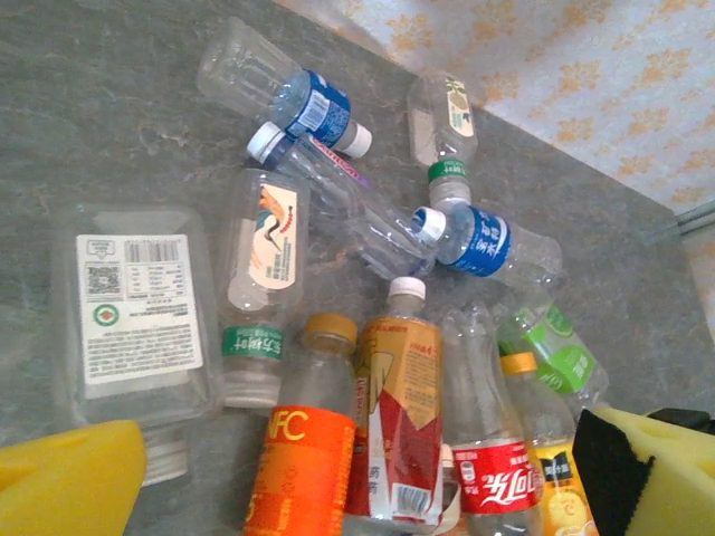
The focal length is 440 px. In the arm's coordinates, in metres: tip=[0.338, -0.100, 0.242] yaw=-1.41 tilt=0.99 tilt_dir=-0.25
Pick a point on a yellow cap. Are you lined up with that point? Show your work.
Yellow cap: at (324, 323)
Where the gripper would land if lowered vertically: (183, 453)
Gap right in the image ≈ 0.085 m
Gap up in the image ≈ 0.088 m
Image right, in the arm's axes = (cos(yaw), sin(yaw)) = (cos(-1.41), sin(-1.41)) = (0.160, -0.987)
Image up, in the arm's axes = (-sin(yaw), cos(yaw)) = (0.987, 0.160)
Move = gap right × image right + gap up × image up = 0.085 × (0.160, -0.987) + 0.088 × (0.987, 0.160) = (0.100, -0.070) m
Goal = tip + move = (0.338, -0.100) + (0.100, -0.070) = (0.438, -0.170) m
Length of the move = √(0.100² + (-0.070)²) = 0.122 m
Lined up (within 0.02 m)? 0.122 ≥ 0.02, so no
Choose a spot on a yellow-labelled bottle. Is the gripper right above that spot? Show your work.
Yellow-labelled bottle: at (547, 421)
Where the gripper would land if lowered vertically: (183, 453)
Gap right in the image ≈ 0.291 m
Gap up in the image ≈ 0.027 m
Image right, in the arm's axes = (cos(yaw), sin(yaw)) = (cos(-1.41), sin(-1.41)) = (0.160, -0.987)
Image up, in the arm's axes = (-sin(yaw), cos(yaw)) = (0.987, 0.160)
Move = gap right × image right + gap up × image up = 0.291 × (0.160, -0.987) + 0.027 × (0.987, 0.160) = (0.073, -0.283) m
Goal = tip + move = (0.338, -0.100) + (0.073, -0.283) = (0.411, -0.383) m
Length of the move = √(0.073² + (-0.283)²) = 0.292 m
Lined up (within 0.02 m)? 0.292 ≥ 0.02, so no
